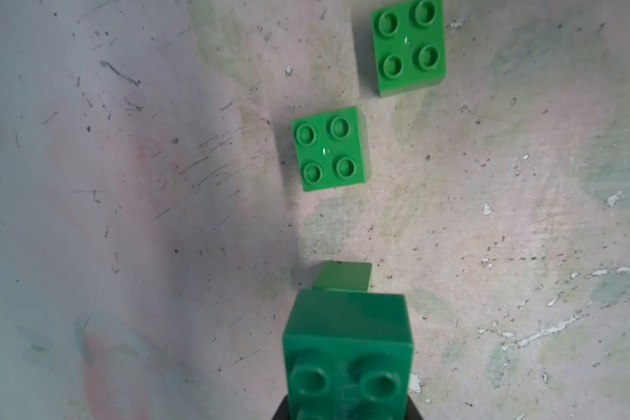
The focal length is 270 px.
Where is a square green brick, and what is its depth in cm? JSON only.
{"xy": [407, 24], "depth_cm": 12.0}
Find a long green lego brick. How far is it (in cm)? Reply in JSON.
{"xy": [347, 333], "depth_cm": 6.7}
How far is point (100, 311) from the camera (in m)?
0.234
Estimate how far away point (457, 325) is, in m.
0.181
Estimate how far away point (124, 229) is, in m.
0.203
